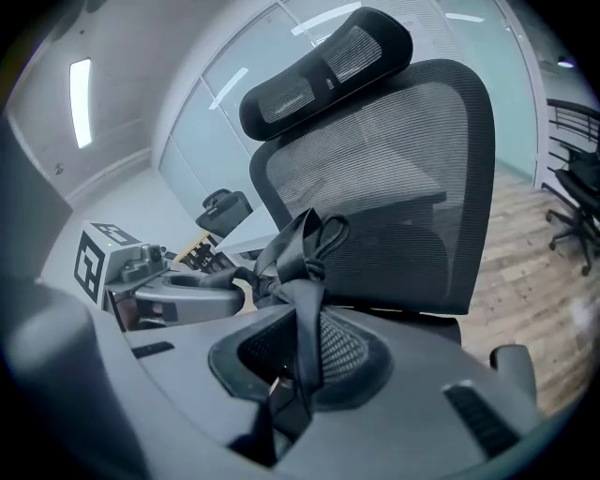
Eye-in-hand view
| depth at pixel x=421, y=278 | 24.2 centimeters |
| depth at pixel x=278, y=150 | 31.3 centimeters |
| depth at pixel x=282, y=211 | 38.6 centimeters |
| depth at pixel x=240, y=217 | 115.0 centimeters |
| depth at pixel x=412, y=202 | 22.3 centimeters |
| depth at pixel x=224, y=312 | 11.4 centimeters |
